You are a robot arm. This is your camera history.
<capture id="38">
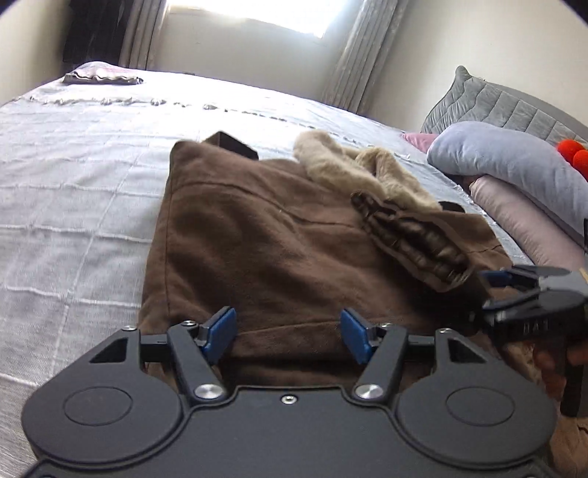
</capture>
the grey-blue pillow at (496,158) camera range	66.6 cm
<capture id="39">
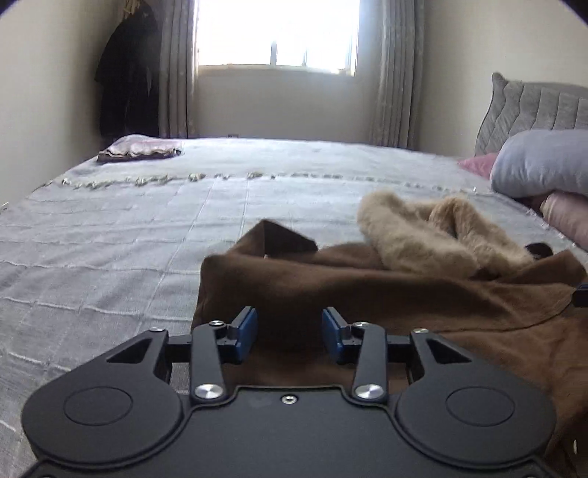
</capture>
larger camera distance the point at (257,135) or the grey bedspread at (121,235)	the point at (257,135)
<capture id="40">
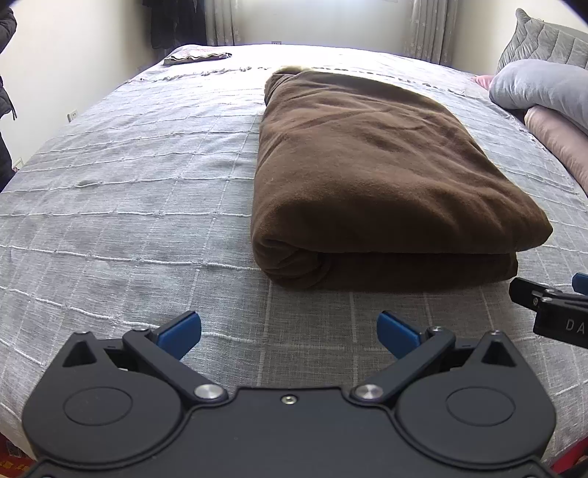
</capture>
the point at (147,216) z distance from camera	28.5 cm
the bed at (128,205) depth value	29.7 cm
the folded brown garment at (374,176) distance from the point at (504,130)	72.8 cm
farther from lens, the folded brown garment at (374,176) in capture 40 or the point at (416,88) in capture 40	the point at (416,88) in capture 40
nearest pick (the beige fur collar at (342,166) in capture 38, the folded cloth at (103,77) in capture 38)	the beige fur collar
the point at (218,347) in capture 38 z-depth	10.6 cm
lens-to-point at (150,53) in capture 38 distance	142.0 cm
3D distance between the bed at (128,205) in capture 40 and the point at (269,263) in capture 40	22.4 cm
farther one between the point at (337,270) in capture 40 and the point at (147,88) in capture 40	the point at (147,88) in capture 40
